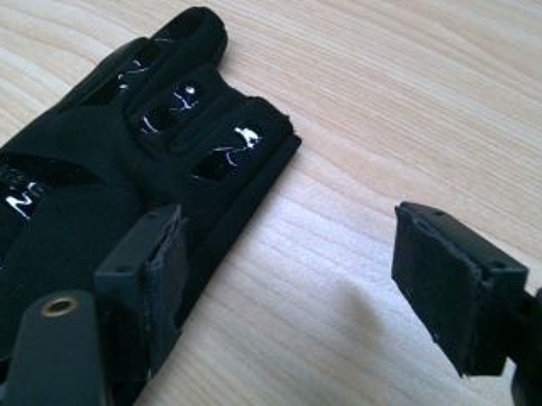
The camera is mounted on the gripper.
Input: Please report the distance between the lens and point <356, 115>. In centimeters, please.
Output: 16 centimeters
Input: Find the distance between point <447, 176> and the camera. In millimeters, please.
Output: 146 millimeters
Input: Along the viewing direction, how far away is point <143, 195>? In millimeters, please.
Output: 113 millimeters
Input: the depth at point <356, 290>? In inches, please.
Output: 5 inches
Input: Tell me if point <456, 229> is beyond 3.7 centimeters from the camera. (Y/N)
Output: Y
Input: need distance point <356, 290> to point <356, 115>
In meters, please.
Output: 0.08 meters
